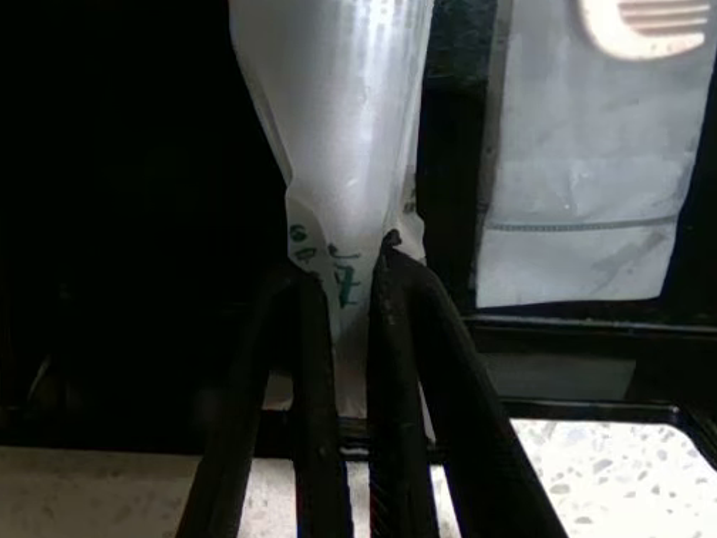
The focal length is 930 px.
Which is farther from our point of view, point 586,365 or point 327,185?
point 586,365

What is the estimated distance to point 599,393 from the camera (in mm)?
176

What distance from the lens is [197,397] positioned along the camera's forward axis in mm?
162

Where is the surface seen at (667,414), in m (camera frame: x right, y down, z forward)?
(0.056, 0.027, 0.174)

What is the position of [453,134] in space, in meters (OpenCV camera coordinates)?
(0.017, -0.024, 0.173)

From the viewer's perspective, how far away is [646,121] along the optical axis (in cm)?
17.8

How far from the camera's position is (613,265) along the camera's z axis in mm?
189

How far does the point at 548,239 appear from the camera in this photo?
0.602 feet

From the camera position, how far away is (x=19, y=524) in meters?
0.210

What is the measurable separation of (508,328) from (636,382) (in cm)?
2.7

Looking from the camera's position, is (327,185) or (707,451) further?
(707,451)

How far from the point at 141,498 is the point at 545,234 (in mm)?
109

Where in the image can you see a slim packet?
[352, 14]

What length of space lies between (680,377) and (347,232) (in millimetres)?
88

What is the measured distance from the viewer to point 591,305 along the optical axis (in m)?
0.192

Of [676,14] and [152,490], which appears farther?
[152,490]

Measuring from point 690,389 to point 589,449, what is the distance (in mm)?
45

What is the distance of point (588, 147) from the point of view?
17.8cm
